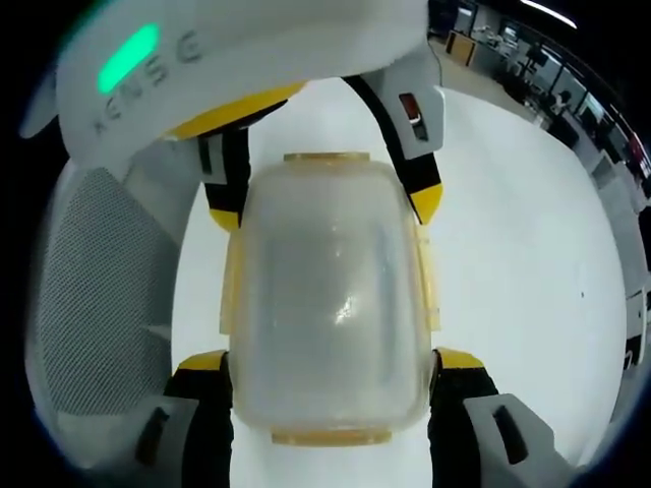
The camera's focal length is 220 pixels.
(1) Which is at a greater distance from the camera, point (265, 394) or point (277, 206)? Tell me briefly.
Solution: Point (277, 206) is more distant.
(2) Along the viewing direction, how far away is point (314, 127)? Report lengths in cm. Roughly is fine. Tell me briefly.
Solution: Estimated at 26 centimeters.
(3) the depth at point (224, 238)? Report lengths in cm. Roughly is fine. Tell me briefly.
Solution: Depth: 20 centimeters.
(4) Which of the two, point (333, 102) or point (283, 347), is further from the camera? Tell me briefly.
Solution: Point (333, 102) sits farther back.
(5) Find the distance between point (314, 127) and point (180, 238). Report lengths in cm. Roughly is fine. Tell me briefly.
Solution: About 23 centimeters.
